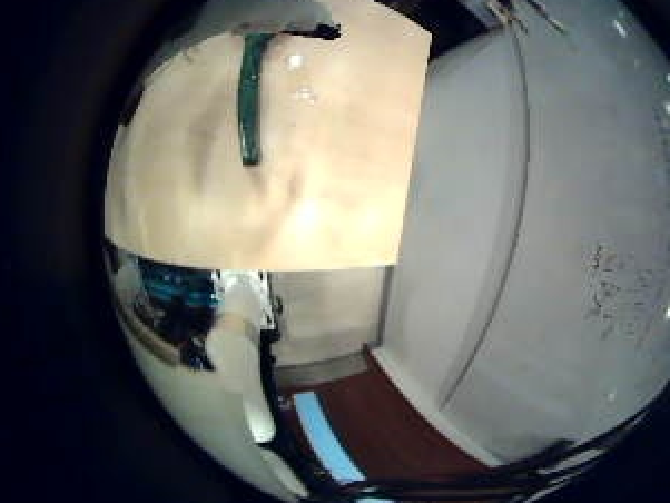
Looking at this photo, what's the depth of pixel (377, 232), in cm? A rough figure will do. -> Roughly 39 centimetres from the viewpoint.
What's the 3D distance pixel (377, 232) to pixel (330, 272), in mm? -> Estimated: 823 millimetres.
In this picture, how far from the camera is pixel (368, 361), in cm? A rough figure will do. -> Roughly 144 centimetres from the viewpoint.
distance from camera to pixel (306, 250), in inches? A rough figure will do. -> Its depth is about 14 inches.
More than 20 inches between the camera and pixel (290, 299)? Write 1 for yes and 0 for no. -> 1
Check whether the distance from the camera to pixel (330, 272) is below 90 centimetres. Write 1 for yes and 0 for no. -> 0
